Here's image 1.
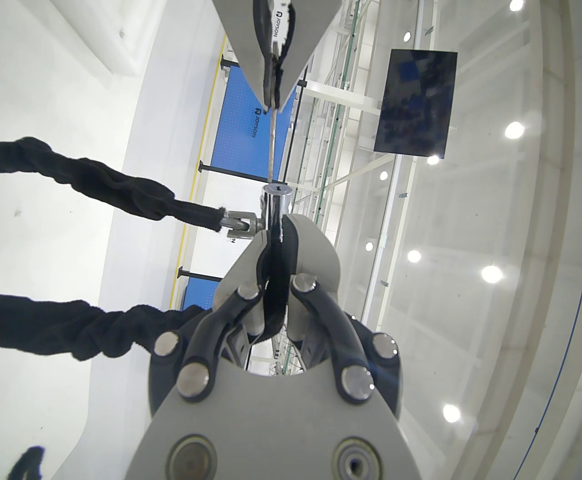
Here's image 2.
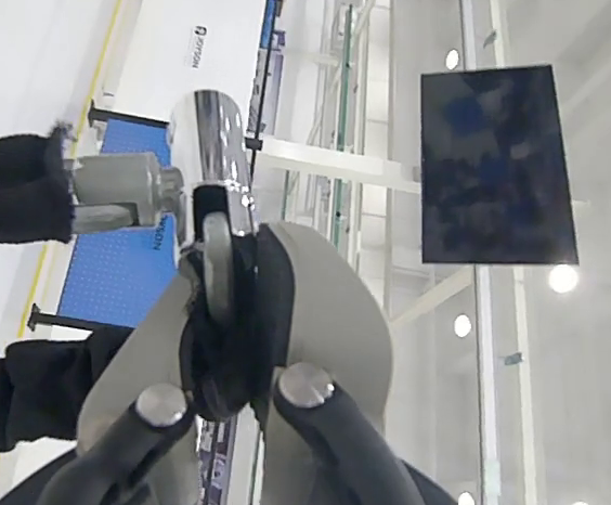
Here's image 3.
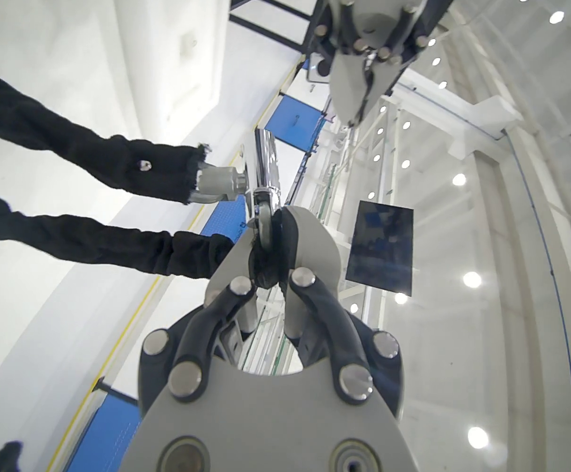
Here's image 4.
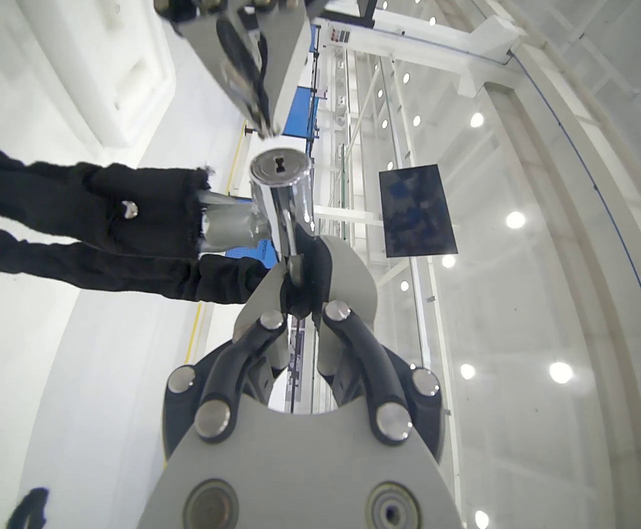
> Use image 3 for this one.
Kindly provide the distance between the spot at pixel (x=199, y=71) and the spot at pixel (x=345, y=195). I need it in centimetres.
Somewhere around 482 centimetres.
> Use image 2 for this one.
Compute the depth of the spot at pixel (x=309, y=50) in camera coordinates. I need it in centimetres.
I'd say 501 centimetres.
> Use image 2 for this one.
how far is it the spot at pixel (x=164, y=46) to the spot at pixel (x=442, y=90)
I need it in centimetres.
About 186 centimetres.
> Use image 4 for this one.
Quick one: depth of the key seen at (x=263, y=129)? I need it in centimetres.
11 centimetres from the camera.
